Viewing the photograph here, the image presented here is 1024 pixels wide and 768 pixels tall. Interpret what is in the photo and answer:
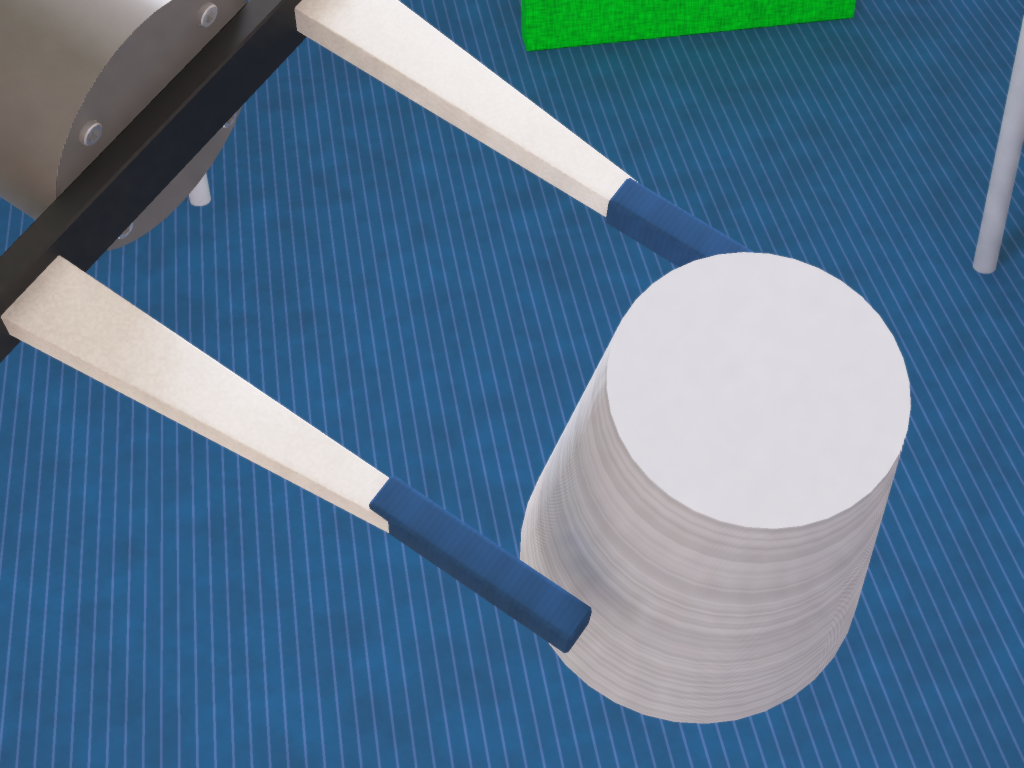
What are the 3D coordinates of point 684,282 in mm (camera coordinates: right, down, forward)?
(29, -17, 274)

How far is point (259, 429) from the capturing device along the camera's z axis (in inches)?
11.84

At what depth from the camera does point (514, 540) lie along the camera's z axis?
1.757m

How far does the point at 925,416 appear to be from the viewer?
6.177 feet

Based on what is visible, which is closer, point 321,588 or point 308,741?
point 308,741

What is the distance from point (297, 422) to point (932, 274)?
6.120 ft

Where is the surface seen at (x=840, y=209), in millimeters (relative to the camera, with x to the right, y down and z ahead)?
(432, -229, 2180)

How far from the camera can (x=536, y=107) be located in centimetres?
33.3

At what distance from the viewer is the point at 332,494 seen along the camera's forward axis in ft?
0.976

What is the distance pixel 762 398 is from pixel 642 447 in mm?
22

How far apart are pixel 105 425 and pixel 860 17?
1337 millimetres

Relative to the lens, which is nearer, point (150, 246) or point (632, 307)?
point (632, 307)

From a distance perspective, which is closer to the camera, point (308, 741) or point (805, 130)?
point (308, 741)

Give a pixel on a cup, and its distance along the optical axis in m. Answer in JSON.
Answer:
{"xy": [723, 487], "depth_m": 0.259}

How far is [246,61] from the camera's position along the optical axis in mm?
336

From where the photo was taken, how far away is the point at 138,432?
1.895 m

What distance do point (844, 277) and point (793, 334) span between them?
1.844 m

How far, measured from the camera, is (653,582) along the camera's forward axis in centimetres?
28.2
